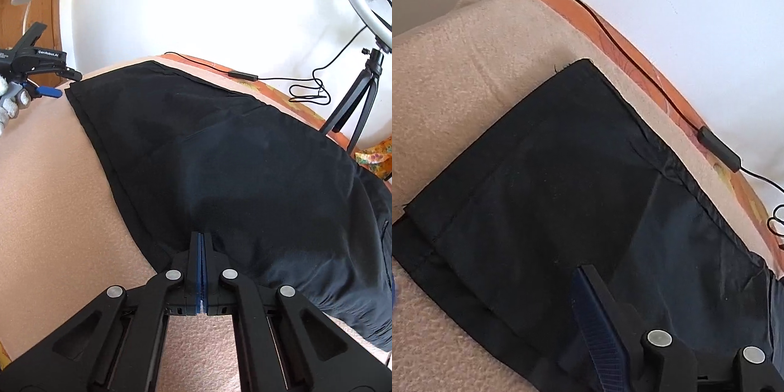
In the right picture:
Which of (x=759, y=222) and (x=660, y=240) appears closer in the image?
(x=660, y=240)

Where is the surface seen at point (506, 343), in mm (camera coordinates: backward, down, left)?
(-125, 59, 29)

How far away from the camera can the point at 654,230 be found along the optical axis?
224 mm

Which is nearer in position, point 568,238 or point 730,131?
point 568,238

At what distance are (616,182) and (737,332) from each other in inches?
6.93

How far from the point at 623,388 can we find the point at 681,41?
15.34 inches

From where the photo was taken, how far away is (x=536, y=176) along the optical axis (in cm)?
17.3

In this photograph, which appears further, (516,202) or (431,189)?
(516,202)

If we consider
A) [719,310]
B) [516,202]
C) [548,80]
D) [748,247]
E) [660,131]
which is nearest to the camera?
[516,202]

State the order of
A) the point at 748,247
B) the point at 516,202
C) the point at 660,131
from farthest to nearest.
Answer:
the point at 748,247
the point at 660,131
the point at 516,202

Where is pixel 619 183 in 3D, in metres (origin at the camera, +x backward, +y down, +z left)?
(-0.218, -0.008, -0.020)

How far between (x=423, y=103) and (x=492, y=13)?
11.9 centimetres

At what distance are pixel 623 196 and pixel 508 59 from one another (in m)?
0.114

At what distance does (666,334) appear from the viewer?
8.4 centimetres

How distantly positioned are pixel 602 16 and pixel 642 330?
378 millimetres

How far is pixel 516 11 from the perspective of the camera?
0.245m

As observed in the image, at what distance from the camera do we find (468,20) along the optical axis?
0.659 feet

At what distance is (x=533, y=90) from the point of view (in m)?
0.207

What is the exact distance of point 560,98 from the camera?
0.712 feet

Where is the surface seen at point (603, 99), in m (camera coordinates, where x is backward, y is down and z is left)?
(-0.251, -0.071, -0.014)

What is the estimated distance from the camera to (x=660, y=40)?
0.379 meters

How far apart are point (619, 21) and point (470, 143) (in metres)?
0.300

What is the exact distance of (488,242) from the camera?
13.8cm
